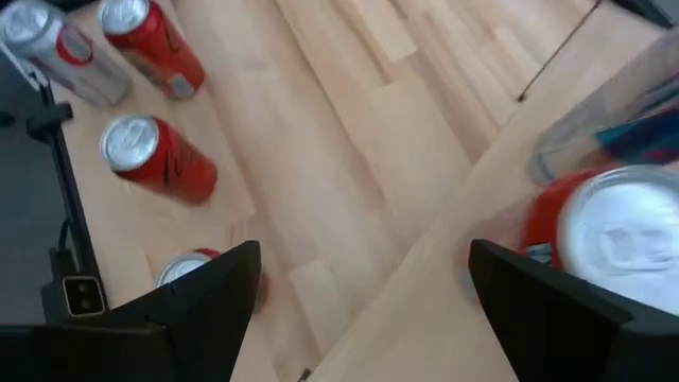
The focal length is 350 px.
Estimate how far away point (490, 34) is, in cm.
44.4
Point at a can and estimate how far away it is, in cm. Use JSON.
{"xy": [140, 31], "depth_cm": 34.4}
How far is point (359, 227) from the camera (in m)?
0.388
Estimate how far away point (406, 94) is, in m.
0.429
